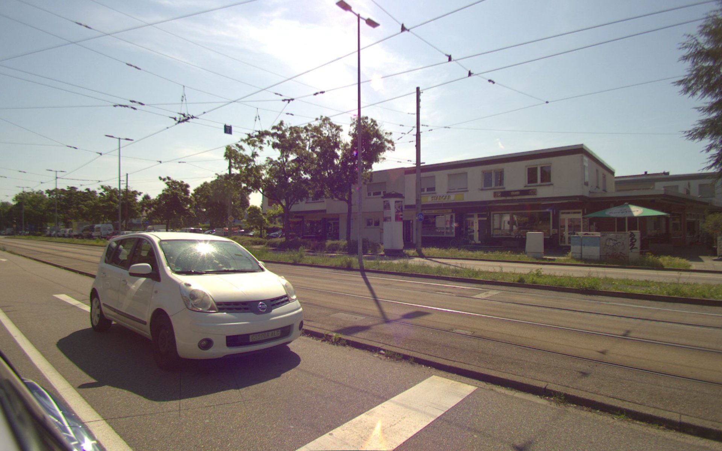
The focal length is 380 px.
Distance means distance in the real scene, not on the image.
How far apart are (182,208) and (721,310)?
55.7 m

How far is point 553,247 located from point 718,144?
1429cm

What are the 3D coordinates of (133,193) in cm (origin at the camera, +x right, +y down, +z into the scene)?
(-3995, -541, 6763)

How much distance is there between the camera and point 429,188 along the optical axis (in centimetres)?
3248

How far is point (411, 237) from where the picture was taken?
1413 inches

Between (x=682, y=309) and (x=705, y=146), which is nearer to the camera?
(x=682, y=309)

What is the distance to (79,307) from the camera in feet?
25.8

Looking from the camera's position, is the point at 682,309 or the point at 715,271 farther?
the point at 715,271

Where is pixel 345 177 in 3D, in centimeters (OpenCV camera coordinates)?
(-81, -366, 3057)

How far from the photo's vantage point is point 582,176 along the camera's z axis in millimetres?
24429

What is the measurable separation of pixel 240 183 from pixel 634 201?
96.7ft

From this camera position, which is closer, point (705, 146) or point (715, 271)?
point (715, 271)

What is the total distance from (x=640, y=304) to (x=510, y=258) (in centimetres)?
1393

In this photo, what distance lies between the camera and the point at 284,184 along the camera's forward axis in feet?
101

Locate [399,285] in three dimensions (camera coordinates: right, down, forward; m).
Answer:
(1.24, 1.69, 10.60)

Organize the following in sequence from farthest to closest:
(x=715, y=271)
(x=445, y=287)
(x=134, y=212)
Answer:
(x=134, y=212), (x=715, y=271), (x=445, y=287)

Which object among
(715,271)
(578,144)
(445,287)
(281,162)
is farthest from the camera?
(281,162)

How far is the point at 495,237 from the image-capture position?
30089mm

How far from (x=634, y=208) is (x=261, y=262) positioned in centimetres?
2374

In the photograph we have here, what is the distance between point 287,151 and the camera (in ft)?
109

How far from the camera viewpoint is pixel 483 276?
11595 millimetres

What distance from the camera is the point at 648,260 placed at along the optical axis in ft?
57.4

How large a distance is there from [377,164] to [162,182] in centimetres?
3723
